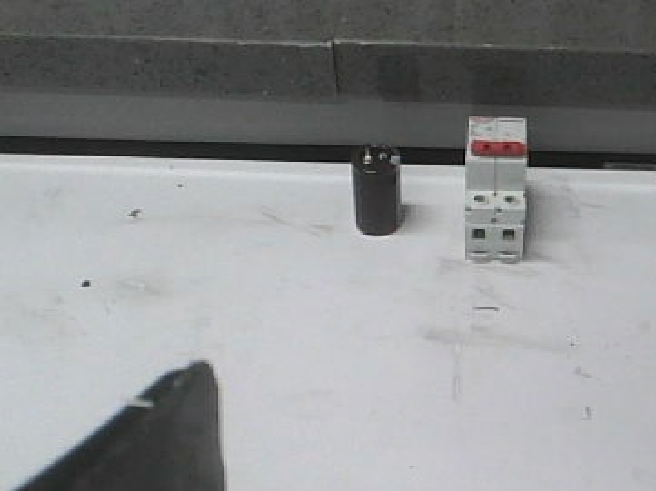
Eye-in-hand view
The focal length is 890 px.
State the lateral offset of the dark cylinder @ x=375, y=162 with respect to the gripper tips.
6 cm left
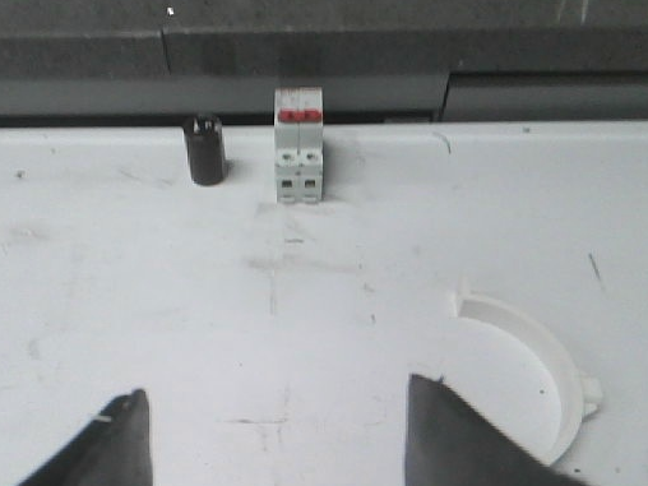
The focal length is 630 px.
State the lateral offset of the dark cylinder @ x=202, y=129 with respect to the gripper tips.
6 cm left
